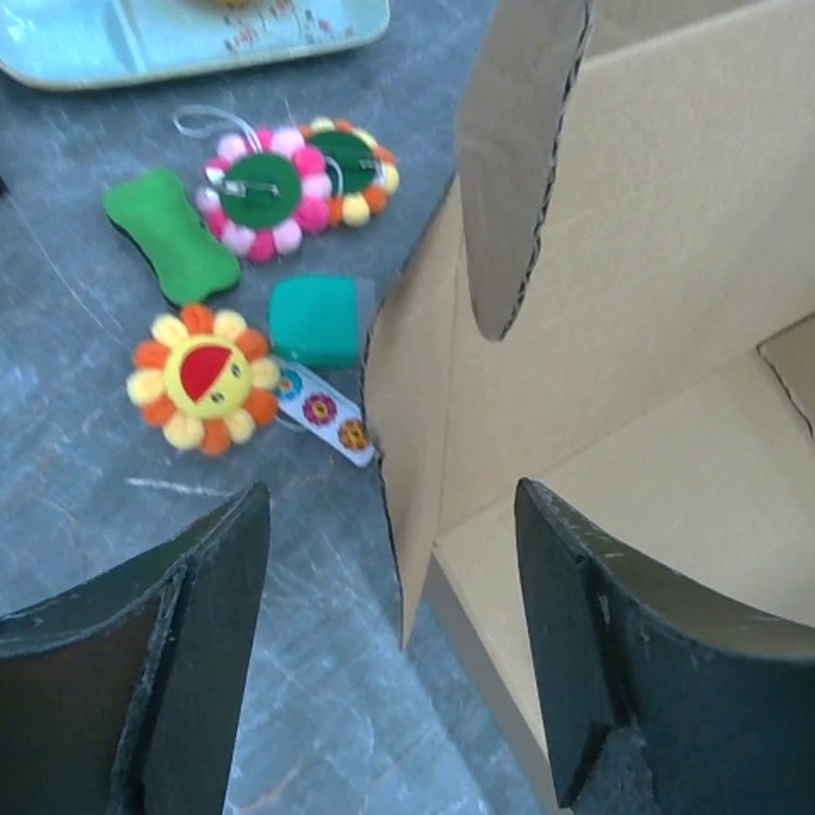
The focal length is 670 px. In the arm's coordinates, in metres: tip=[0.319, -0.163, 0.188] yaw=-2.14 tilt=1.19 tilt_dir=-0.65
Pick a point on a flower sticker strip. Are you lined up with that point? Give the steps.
Flower sticker strip: at (202, 382)
Spot straight below the gripper: (321, 559)
Offset right in the picture ≈ -0.058 m
Offset up in the picture ≈ 0.077 m
Picture right, in the arm's axes = (cos(yaw), sin(yaw)) = (cos(-2.14), sin(-2.14)) = (-0.539, -0.842)
Picture up, in the arm's axes = (-sin(yaw), cos(yaw)) = (0.842, -0.539)
Move = offset right × picture right + offset up × picture up = -0.058 × (-0.539, -0.842) + 0.077 × (0.842, -0.539) = (0.096, 0.007) m
Goal = tip + move = (0.319, -0.163) + (0.096, 0.007) = (0.415, -0.156) m
Distance to move = √(0.096² + 0.007²) = 0.096 m
Lined up (within 0.02 m)? 0.096 ≥ 0.02, so no
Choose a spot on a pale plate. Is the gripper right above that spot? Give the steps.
Pale plate: at (51, 43)
Spot straight below the gripper: (321, 559)
Offset right in the picture ≈ -0.150 m
Offset up in the picture ≈ 0.259 m
Picture right, in the arm's axes = (cos(yaw), sin(yaw)) = (cos(-2.14), sin(-2.14)) = (-0.539, -0.842)
Picture up, in the arm's axes = (-sin(yaw), cos(yaw)) = (0.842, -0.539)
Move = offset right × picture right + offset up × picture up = -0.150 × (-0.539, -0.842) + 0.259 × (0.842, -0.539) = (0.299, -0.013) m
Goal = tip + move = (0.319, -0.163) + (0.299, -0.013) = (0.618, -0.176) m
Distance to move = √(0.299² + (-0.013)²) = 0.299 m
Lined up (within 0.02 m)? 0.299 ≥ 0.02, so no
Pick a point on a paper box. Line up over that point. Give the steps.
Paper box: at (707, 423)
Spot straight below the gripper: (321, 559)
Offset right in the picture ≈ 0.218 m
Offset up in the picture ≈ 0.078 m
Picture right, in the arm's axes = (cos(yaw), sin(yaw)) = (cos(-2.14), sin(-2.14)) = (-0.539, -0.842)
Picture up, in the arm's axes = (-sin(yaw), cos(yaw)) = (0.842, -0.539)
Move = offset right × picture right + offset up × picture up = 0.218 × (-0.539, -0.842) + 0.078 × (0.842, -0.539) = (-0.052, -0.226) m
Goal = tip + move = (0.319, -0.163) + (-0.052, -0.226) = (0.267, -0.389) m
Distance to move = √((-0.052)² + (-0.226)²) = 0.232 m
Lined up to begin with (within 0.02 m)? 0.232 ≥ 0.02, so no
